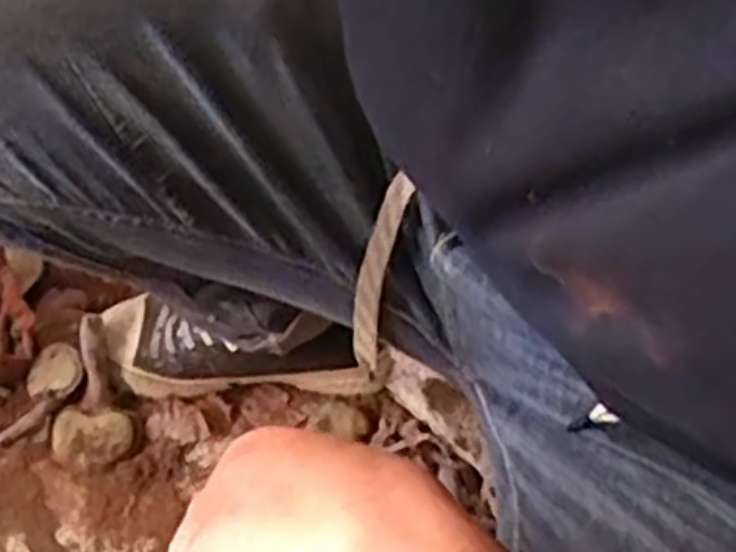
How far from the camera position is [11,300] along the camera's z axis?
2.272 ft

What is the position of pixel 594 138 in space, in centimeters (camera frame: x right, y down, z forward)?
(5.7, -3.5, 23.8)

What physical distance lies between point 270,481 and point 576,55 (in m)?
0.133

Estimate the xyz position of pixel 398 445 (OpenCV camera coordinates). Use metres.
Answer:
(0.022, 0.121, 0.673)

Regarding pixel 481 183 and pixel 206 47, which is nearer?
pixel 481 183

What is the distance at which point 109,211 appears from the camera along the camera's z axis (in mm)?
422

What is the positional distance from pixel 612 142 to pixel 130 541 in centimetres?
52.9

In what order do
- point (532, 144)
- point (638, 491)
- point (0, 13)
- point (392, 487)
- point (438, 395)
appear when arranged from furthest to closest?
point (438, 395)
point (0, 13)
point (638, 491)
point (532, 144)
point (392, 487)

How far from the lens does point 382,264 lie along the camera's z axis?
41.6 cm

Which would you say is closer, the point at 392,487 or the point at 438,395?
the point at 392,487

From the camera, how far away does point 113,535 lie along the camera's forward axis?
0.658 m

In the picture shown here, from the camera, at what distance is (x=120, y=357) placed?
697mm

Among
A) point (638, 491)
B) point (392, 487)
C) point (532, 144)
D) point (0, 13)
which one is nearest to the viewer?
point (392, 487)

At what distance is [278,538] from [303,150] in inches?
9.49

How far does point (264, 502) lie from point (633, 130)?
0.426 ft

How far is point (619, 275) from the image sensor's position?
0.232 meters

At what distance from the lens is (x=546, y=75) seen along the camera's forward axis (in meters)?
0.243

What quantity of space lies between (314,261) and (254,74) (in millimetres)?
91

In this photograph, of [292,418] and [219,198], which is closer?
[219,198]

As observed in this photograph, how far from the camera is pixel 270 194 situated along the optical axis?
0.429 metres

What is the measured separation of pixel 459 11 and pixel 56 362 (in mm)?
540

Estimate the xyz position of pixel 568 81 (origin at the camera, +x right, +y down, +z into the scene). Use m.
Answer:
(0.051, -0.049, 0.239)

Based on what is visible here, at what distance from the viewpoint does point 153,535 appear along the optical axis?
2.161ft
